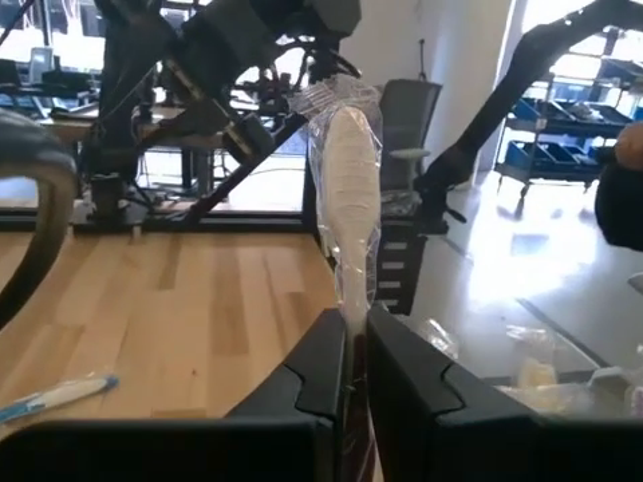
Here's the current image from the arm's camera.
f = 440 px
Quick one: depth of the spot at [425, 121]?
about 2675 mm

Is the camera more than 3000 mm away from the spot at [456, 118]? True or false?
true

Tell me how far into the scene the spot at [117, 426] sits, measured from the camera.
about 34 mm

Tell me the distance between the camera and the spot at [208, 70].
about 359 mm

Camera distance of the spot at [235, 303]?
about 555 mm

Can you tell how far the spot at [269, 451] is from the camera?
about 35 mm

